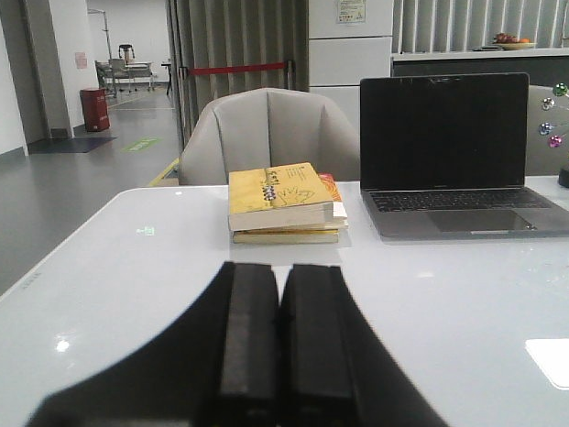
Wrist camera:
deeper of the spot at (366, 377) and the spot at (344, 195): spot at (344, 195)
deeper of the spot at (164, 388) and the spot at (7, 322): spot at (7, 322)
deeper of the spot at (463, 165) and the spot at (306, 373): spot at (463, 165)
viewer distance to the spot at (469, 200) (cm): 76.9
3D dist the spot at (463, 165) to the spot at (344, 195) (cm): 22.3
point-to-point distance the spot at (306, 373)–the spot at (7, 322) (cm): 51.6
